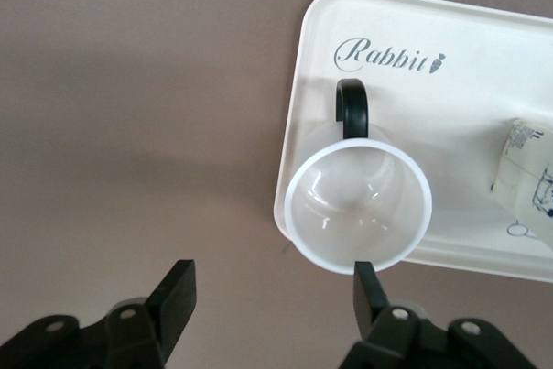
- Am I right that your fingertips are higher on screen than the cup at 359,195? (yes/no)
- no
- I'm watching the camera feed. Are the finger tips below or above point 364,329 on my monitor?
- above
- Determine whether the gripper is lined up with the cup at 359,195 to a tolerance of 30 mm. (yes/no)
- no
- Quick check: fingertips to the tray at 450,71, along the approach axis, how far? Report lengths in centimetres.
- roughly 13.1 cm
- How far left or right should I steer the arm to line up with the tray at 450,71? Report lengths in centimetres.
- 13.5 cm to the right
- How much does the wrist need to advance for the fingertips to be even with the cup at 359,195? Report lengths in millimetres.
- roughly 153 mm
